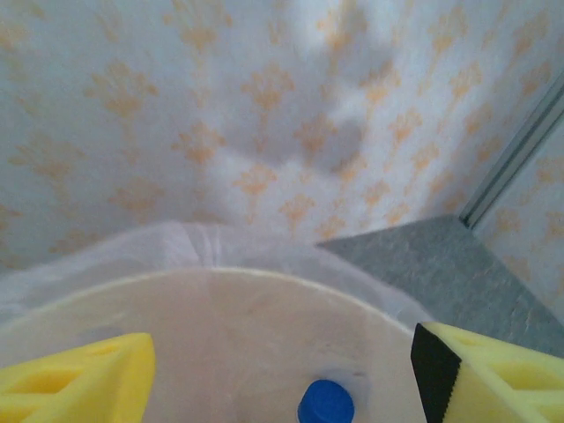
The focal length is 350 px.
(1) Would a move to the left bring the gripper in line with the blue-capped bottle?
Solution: No.
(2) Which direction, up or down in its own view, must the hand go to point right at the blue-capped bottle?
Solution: down
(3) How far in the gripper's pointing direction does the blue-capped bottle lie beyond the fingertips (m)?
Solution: 0.062
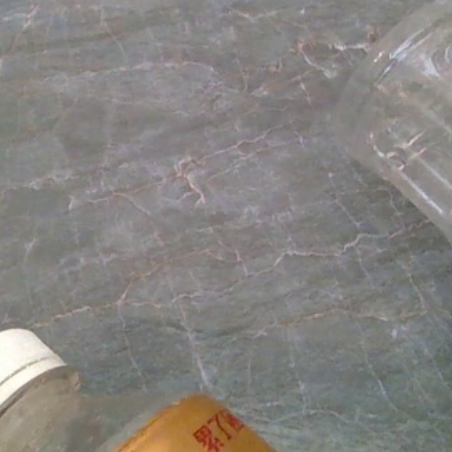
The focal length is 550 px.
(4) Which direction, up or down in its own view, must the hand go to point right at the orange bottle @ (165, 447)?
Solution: down
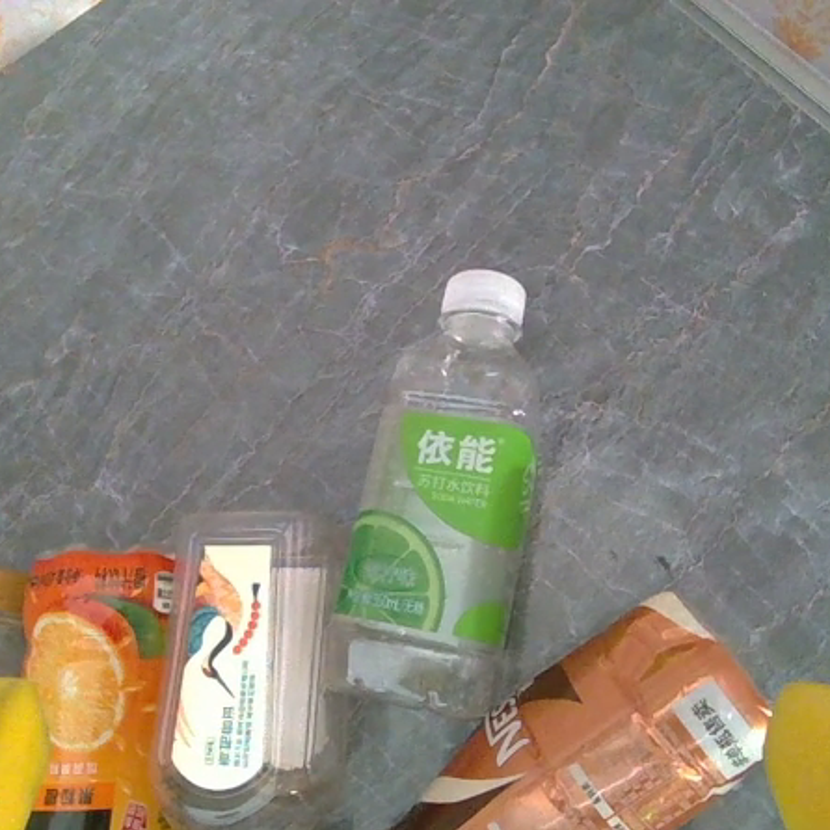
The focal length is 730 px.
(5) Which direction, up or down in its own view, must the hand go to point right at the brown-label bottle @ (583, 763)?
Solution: down
